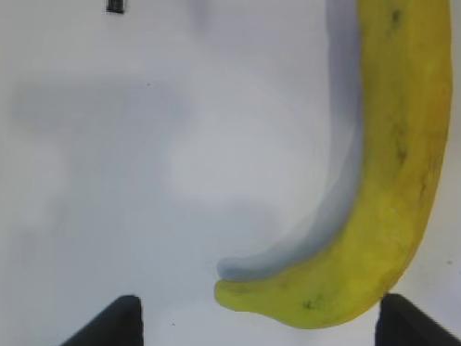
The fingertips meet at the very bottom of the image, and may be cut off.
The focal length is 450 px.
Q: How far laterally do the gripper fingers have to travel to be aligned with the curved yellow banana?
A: Roughly 3.3 centimeters right for the curved yellow banana.
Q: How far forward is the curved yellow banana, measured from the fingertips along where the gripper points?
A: 7.9 centimeters more.
